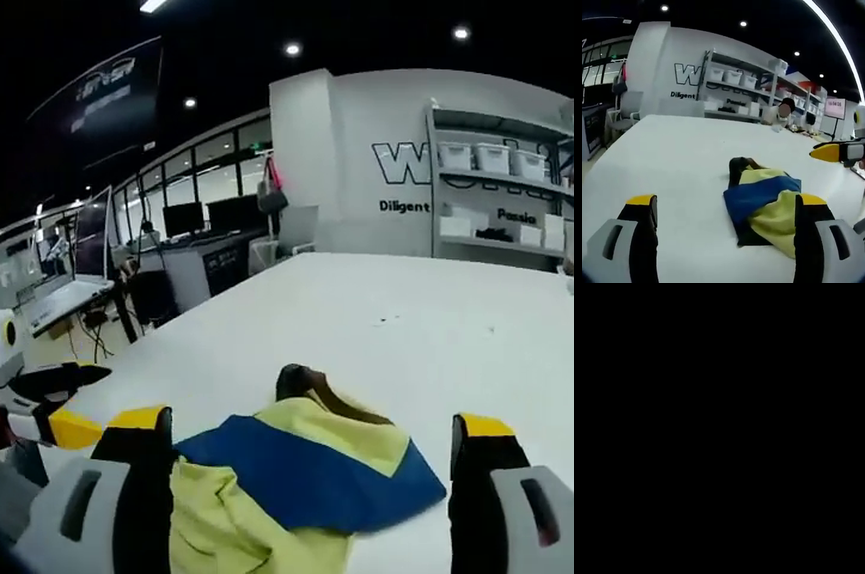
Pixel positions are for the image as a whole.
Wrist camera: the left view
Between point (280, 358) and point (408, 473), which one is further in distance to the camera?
point (280, 358)

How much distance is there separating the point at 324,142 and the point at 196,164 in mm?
2796

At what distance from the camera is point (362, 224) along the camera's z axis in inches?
44.69

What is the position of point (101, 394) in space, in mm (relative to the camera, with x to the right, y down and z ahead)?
(-325, 177, 322)

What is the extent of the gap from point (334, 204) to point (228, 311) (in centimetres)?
212.3

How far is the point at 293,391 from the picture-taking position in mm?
272

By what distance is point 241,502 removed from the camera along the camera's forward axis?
0.129 meters

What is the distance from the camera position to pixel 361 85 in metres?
2.045

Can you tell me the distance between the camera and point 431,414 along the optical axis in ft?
0.767

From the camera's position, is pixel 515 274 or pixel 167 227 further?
pixel 167 227

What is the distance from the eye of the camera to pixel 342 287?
0.682 m

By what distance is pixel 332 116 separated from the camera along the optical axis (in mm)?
2174

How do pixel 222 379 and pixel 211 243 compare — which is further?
pixel 211 243

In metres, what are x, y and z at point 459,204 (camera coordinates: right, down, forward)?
(1.702, -0.866, 2.007)

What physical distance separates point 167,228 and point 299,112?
192.1cm

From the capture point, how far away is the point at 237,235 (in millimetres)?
2415

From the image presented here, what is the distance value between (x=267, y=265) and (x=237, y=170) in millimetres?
2165
